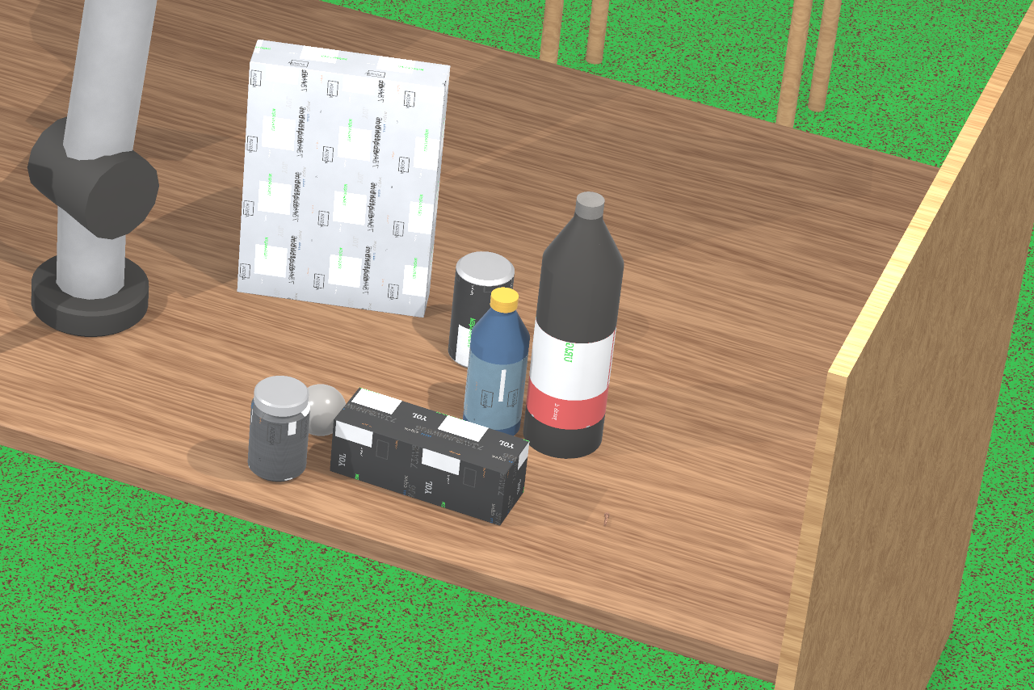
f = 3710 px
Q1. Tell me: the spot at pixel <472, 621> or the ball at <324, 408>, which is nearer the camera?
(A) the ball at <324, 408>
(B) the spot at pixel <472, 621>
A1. A

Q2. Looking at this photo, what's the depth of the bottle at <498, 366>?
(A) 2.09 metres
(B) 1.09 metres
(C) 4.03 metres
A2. C

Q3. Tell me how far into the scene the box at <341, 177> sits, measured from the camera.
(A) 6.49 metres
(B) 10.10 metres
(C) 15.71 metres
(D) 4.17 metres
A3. D

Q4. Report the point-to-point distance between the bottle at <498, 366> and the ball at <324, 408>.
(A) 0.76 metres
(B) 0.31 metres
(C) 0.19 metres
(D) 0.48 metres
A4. C

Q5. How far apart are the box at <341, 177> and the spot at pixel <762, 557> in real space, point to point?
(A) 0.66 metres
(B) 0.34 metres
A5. A

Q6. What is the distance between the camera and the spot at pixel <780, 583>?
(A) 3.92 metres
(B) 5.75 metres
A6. A

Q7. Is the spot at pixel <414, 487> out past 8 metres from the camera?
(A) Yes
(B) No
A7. B

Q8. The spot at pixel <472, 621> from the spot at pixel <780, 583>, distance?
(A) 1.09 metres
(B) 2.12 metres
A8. A

